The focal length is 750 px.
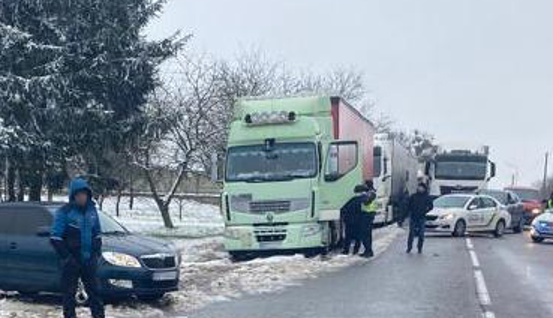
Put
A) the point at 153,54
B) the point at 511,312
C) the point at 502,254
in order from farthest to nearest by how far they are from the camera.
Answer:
the point at 153,54 > the point at 502,254 > the point at 511,312

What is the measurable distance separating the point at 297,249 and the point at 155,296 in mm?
7035

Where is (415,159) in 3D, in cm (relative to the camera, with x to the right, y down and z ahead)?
(774, 6, 4272)

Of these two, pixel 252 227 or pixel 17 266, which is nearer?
pixel 17 266

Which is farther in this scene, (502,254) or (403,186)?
(403,186)

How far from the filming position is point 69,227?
8.57 metres

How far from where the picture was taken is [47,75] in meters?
21.5

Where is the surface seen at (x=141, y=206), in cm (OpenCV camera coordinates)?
(-1026, 358, 5646)

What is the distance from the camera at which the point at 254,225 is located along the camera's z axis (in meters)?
17.6

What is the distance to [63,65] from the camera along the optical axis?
22.3m

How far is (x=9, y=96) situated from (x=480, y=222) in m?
17.2

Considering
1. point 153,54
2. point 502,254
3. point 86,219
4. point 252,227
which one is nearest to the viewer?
point 86,219

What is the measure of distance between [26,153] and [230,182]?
21.2 ft

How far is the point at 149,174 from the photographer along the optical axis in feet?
108

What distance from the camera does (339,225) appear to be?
19734 mm

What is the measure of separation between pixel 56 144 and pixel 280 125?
331 inches

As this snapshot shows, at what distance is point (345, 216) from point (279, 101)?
11.5 ft

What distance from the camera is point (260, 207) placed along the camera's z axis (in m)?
17.6

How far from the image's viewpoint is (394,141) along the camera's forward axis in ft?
105

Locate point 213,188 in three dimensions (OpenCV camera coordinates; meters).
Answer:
(-5.75, 2.67, 68.27)

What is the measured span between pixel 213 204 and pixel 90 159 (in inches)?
1299

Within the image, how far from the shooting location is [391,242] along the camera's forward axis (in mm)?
24617

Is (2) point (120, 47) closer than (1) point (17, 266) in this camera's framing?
No
